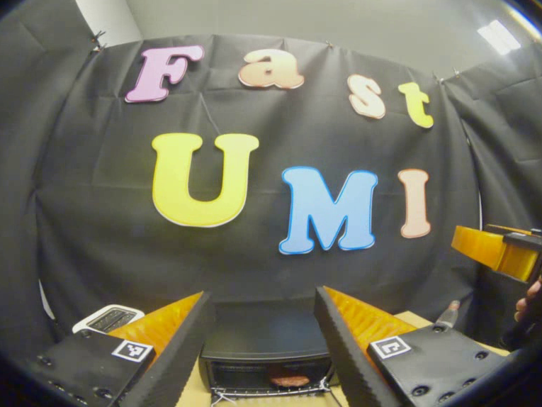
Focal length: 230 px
* **pixel (113, 279) to the white toaster at (109, 319) straight line:** 26.3 cm
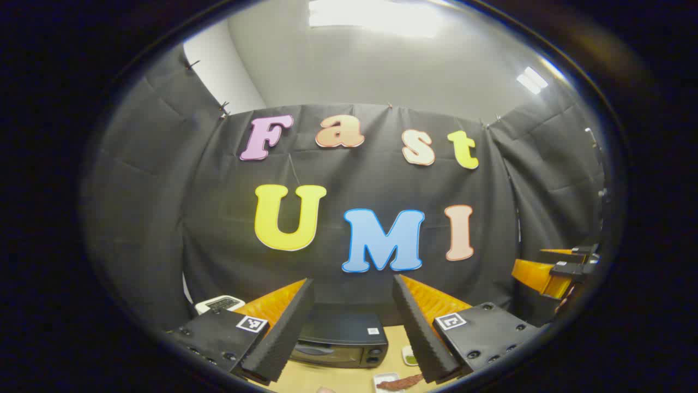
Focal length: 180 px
* **pixel (389, 147) to pixel (221, 260) straight line:** 107.8 cm
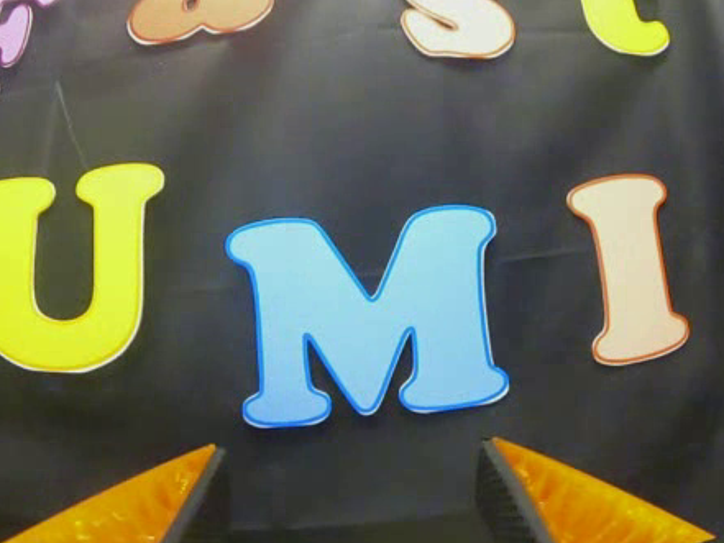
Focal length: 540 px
* **pixel (87, 278) to pixel (99, 360) straight line:** 12.1 cm
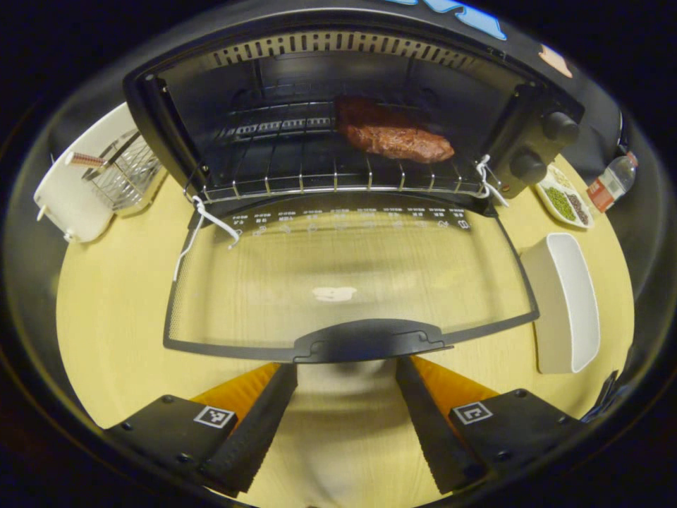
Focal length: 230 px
* **pixel (165, 217) to pixel (333, 307) straight line:** 24.3 cm
